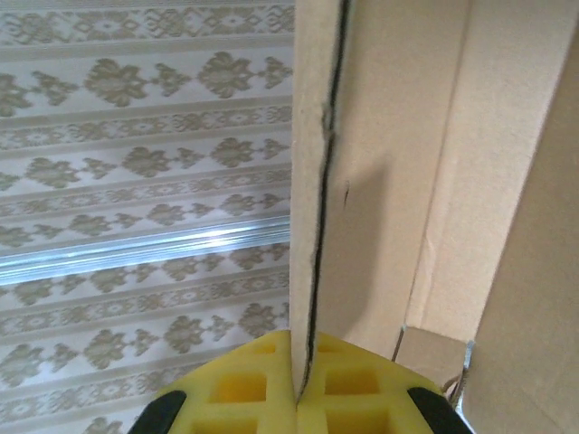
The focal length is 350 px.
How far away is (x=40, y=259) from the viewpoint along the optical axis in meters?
0.667

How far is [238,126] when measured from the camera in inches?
20.83

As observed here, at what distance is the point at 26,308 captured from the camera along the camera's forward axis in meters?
0.641

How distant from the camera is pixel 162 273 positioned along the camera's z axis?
2.286ft

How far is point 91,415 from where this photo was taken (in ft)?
1.828

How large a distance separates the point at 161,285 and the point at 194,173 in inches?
9.59

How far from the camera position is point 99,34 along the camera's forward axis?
1.250 feet

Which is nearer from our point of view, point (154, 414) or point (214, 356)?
point (154, 414)

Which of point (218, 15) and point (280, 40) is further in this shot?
point (280, 40)

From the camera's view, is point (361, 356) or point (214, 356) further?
point (214, 356)

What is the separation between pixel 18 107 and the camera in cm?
42.8

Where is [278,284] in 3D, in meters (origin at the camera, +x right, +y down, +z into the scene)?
(-0.028, 0.134, 0.701)

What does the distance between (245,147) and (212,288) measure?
0.951ft

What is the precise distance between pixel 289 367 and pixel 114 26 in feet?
1.414

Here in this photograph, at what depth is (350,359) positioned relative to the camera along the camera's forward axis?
0.075m

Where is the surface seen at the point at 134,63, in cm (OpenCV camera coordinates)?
(-18.7, -18.2, 41.6)

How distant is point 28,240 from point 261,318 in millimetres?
448

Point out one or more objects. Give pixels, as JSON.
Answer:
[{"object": "box", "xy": [362, 181]}]
